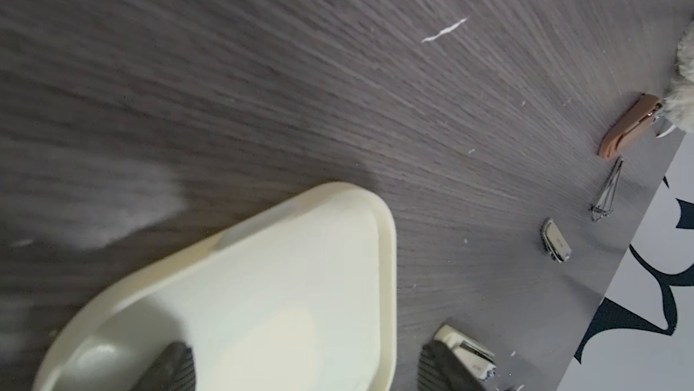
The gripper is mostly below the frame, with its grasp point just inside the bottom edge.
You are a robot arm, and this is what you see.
The lid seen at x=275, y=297 — how far ahead of the fingertips along the approach axis?
0.7 inches
I'm the arm. In my wrist camera, how far is the lid above or below where I'm pointing?
0.1 inches up
